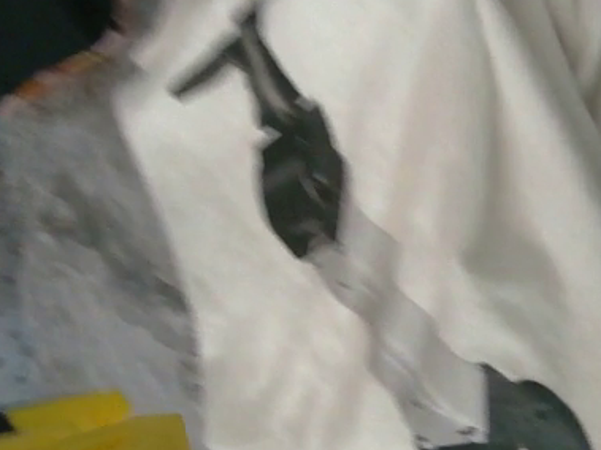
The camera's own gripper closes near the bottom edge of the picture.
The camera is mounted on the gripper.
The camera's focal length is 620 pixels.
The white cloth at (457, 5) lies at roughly 17 cm from the camera.
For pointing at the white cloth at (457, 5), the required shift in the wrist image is up.
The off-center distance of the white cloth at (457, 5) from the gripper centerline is 2 cm right.
